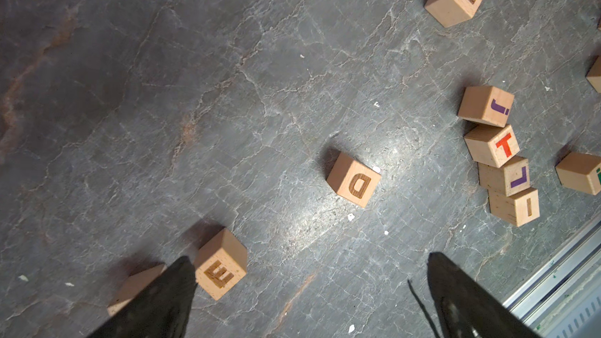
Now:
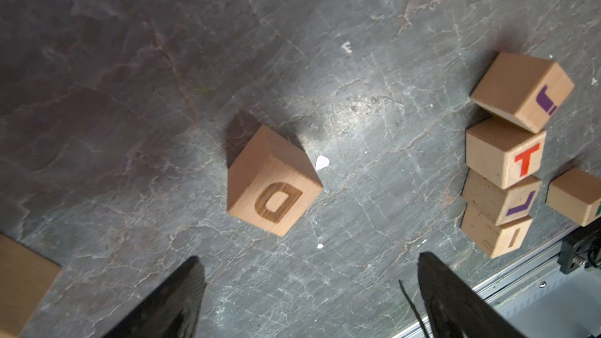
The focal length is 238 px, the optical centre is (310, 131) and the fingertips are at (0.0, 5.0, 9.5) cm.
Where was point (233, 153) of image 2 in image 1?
[328, 170]
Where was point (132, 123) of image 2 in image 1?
[283, 160]
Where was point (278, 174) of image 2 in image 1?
[357, 169]
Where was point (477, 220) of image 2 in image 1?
[498, 200]
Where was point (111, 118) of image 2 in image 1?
[275, 159]
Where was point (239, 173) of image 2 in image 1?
[334, 178]
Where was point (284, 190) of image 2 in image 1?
[362, 178]
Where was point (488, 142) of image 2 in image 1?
[477, 140]
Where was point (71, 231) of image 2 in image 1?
[253, 225]
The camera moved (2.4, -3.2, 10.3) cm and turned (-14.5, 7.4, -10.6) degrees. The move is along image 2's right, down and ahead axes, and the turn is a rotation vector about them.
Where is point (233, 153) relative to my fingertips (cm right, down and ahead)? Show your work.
In image 1: (328, 170)
Lens distortion: small
Without the rotation = (328, 170) rotated by (14.5, -7.4, 10.6) degrees = (295, 109)
Shift in x = 295 - 233 = 62 px
Pixels from centre = 295 - 310 = -15 px
Depth = (focal length × move right - pixels from centre × move ahead) / shift = (238 × 2.4 - (-15) × 10.3) / 62 = (571.2 - (-154.5)) / 62 = 725.7 / 62 = 11.7 cm
Right of the camera = (x - centre x) × depth / focal length = (233 - 310) × 11.7 / 238 = -3.8 cm
Down from the camera = (y - centre y) × depth / focal length = (153 - 131) × 11.7 / 238 = 1.1 cm
Offset = (right, down, depth) - fingertips = (-3.8, 1.1, 11.7) - (0.0, 5.0, 9.5) = (-3.8, -3.9, 2.2) cm
Between the fingers? no
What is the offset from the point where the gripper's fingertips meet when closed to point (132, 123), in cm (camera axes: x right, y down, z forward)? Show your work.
In image 1: (283, 160)
Lens distortion: small
Without the rotation = (283, 160) rotated by (14.5, -7.4, 10.6) degrees = (252, 91)
Shift in x = 252 - 132 = 120 px
Pixels from centre = 252 - 310 = -58 px
Depth = (focal length × move right - pixels from centre × move ahead) / shift = (238 × 2.4 - (-58) × 10.3) / 120 = (571.2 - (-597.4)) / 120 = 1168.6 / 120 = 9.7 cm
Right of the camera = (x - centre x) × depth / focal length = (132 - 310) × 9.7 / 238 = -7.3 cm
Down from the camera = (y - centre y) × depth / focal length = (123 - 131) × 9.7 / 238 = -0.3 cm
Offset = (right, down, depth) - fingertips = (-7.3, -0.3, 9.7) - (0.0, 5.0, 9.5) = (-7.3, -5.3, 0.2) cm
Between the fingers? no
